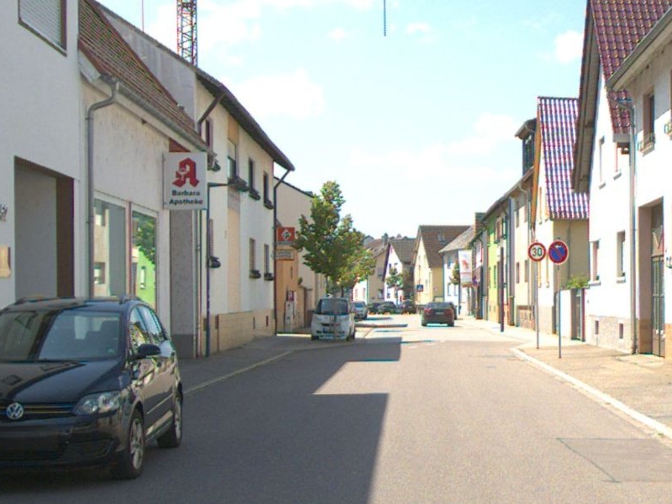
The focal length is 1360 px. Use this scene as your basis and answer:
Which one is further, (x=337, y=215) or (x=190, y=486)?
(x=337, y=215)

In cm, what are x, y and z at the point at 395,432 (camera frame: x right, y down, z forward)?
(69, 200, 1577)

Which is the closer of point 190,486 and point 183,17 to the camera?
point 190,486

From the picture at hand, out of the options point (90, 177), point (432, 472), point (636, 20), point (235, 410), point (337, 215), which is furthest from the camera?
point (337, 215)

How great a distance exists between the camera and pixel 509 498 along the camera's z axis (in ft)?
34.6

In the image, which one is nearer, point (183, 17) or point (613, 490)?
point (613, 490)

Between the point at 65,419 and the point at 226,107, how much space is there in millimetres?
29397

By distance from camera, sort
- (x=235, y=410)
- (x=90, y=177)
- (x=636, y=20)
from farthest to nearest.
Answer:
(x=636, y=20) > (x=90, y=177) > (x=235, y=410)

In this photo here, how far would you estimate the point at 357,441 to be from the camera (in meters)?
14.7

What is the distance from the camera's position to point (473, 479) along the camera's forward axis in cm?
1170

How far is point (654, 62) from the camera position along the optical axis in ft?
105

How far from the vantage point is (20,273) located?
23605mm

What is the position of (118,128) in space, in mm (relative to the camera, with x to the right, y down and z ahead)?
(-4145, -2261, 26974)

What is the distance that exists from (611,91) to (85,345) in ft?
78.1

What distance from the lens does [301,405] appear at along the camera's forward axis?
2014 cm

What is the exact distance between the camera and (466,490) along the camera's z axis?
10.9m

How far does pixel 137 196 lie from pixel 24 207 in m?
5.15

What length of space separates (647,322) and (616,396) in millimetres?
13428

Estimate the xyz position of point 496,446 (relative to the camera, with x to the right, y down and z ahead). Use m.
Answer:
(1.71, 1.99, 14.40)

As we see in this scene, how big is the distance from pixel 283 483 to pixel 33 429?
2.10 meters

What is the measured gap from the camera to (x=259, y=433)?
1623 cm

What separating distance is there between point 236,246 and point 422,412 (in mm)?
27028

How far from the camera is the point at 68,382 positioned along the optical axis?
39.1 feet
